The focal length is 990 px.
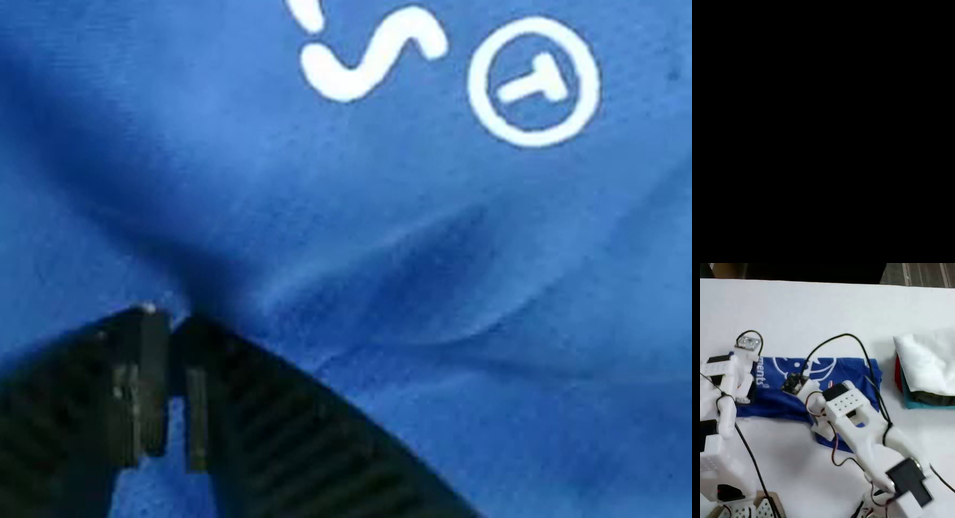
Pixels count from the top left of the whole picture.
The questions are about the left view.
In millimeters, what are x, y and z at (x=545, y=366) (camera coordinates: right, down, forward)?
(28, 15, 147)

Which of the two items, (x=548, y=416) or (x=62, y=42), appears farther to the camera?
(x=548, y=416)

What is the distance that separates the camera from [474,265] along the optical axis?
0.134 metres

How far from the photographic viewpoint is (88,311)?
12.1 centimetres

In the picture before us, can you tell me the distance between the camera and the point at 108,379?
0.110 metres

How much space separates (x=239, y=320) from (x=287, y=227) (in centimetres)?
1.5

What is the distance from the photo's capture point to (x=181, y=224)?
117 millimetres

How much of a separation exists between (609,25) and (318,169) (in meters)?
0.042

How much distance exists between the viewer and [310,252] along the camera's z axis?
0.411 ft

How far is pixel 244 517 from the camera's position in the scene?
0.312 feet

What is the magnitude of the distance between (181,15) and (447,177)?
0.134ft

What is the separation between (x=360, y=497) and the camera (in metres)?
0.096

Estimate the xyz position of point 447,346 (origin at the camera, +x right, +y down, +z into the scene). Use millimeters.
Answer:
(14, 12, 142)

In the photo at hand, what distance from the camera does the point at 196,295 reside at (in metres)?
0.126

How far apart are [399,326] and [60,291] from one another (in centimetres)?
4.6

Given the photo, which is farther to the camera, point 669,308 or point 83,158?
point 669,308
